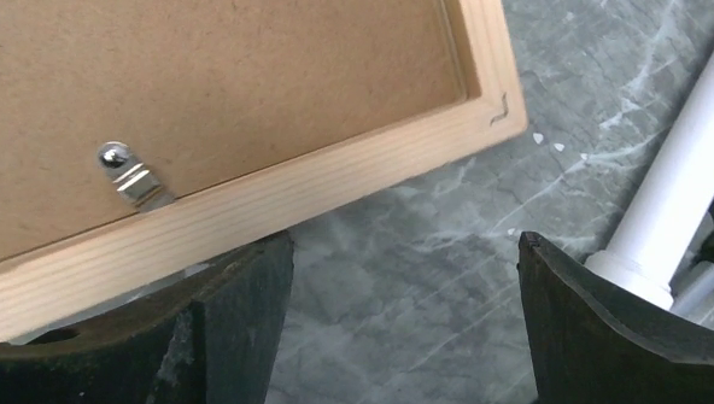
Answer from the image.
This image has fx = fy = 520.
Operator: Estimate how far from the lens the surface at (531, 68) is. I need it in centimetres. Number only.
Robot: 17.9
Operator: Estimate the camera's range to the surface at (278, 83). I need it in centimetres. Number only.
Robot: 14.9
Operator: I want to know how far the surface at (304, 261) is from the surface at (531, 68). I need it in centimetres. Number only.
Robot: 10.3
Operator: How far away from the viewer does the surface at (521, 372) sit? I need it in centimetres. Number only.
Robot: 19.8
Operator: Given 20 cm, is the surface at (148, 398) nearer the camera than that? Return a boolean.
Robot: True
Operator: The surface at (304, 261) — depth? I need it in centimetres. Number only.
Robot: 16.2
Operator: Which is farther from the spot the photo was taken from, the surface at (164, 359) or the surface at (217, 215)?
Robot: surface at (217, 215)
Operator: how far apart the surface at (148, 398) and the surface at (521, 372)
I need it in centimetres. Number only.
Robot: 15.6
